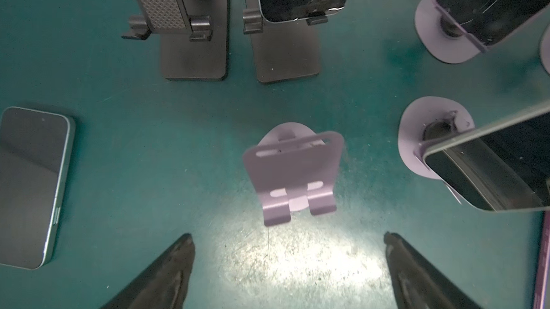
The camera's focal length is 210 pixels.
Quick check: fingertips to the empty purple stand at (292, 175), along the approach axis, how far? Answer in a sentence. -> Projected onto the approach axis, the distance from the fingertips to the empty purple stand at (292, 175) comes to 49 mm.
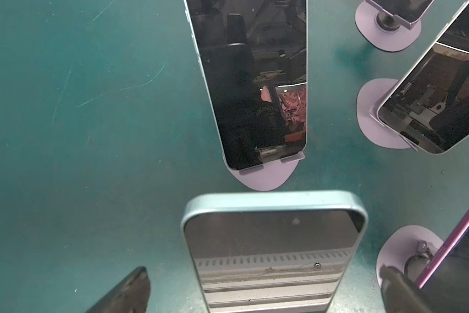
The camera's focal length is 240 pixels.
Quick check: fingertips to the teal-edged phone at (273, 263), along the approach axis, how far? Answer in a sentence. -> Projected onto the approach axis, the distance from the fingertips to the teal-edged phone at (273, 263) comes to 11 mm.
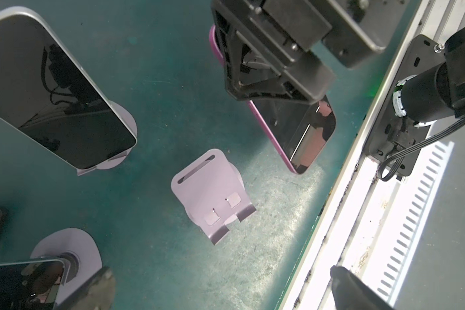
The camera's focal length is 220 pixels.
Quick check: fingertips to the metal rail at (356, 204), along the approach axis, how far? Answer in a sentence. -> Projected onto the approach axis, the distance from the fingertips to the metal rail at (356, 204) comes to 183 mm.
